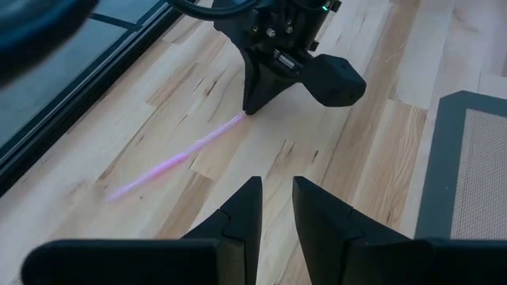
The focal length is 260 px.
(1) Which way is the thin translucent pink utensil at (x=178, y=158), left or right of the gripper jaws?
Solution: left
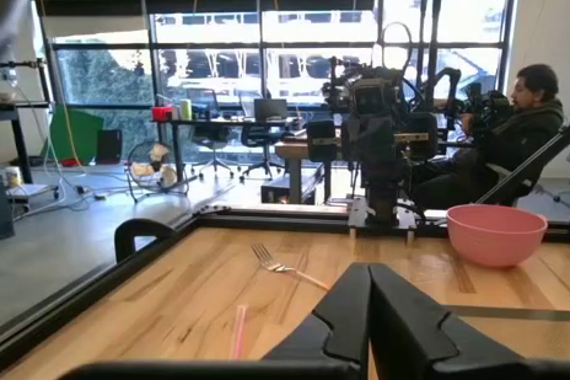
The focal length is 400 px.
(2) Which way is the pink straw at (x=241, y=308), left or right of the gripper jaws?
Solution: left
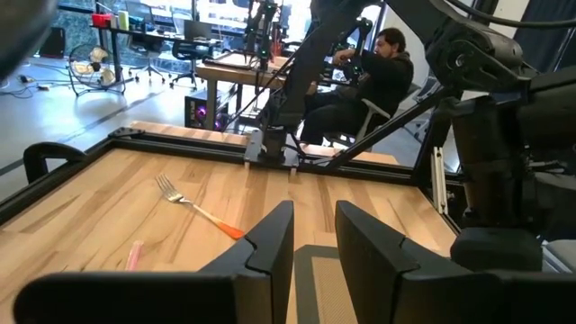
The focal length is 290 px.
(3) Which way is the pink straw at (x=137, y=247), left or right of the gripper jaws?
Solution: left
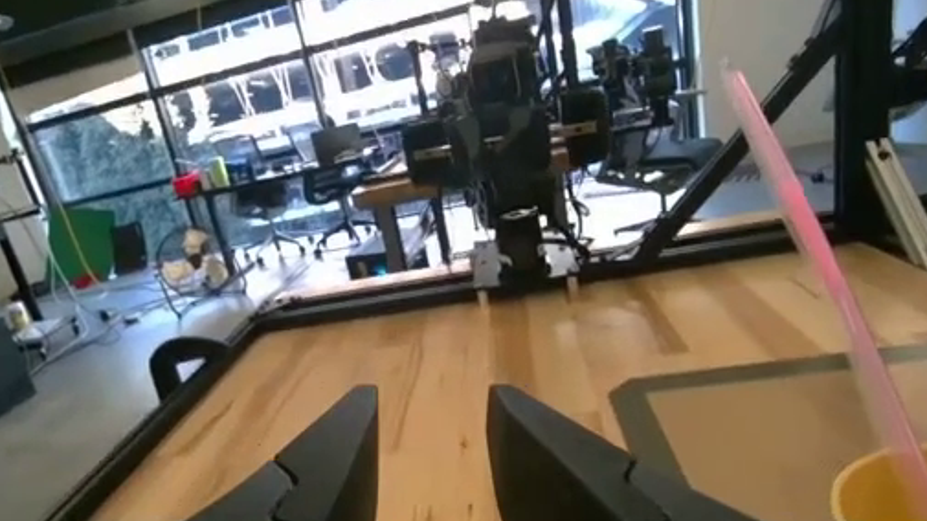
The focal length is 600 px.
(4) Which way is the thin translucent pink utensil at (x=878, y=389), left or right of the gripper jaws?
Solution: right
